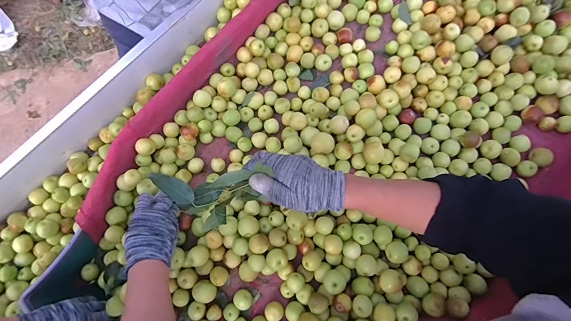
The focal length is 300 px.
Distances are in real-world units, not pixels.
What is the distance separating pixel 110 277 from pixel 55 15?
5.861ft

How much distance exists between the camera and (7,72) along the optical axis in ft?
4.92

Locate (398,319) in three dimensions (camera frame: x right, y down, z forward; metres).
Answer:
(0.178, 0.250, 0.477)

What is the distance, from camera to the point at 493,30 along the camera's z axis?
24.81 inches

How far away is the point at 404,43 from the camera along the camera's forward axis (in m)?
0.63

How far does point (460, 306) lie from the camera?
0.47 m

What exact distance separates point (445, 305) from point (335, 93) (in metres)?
0.42

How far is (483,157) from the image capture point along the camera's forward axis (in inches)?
22.23

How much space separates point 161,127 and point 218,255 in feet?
0.89

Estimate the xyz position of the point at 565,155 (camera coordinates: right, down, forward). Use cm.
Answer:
(51.6, -0.9, 56.1)

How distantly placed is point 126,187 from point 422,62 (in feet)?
2.06

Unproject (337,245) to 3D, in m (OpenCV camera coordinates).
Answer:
(0.089, 0.145, 0.518)

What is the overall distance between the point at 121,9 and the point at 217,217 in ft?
1.66

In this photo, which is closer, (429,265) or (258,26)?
(429,265)

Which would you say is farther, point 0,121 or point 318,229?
point 0,121

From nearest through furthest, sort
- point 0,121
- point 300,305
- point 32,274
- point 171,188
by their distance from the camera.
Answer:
1. point 171,188
2. point 300,305
3. point 32,274
4. point 0,121

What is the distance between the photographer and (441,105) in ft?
1.95

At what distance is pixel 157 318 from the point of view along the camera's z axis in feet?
1.28

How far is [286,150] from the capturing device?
22.83 inches

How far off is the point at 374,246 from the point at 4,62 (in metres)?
1.95

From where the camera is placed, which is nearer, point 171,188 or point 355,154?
point 171,188

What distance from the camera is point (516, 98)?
0.59m

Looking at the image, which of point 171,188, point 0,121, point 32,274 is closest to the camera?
point 171,188
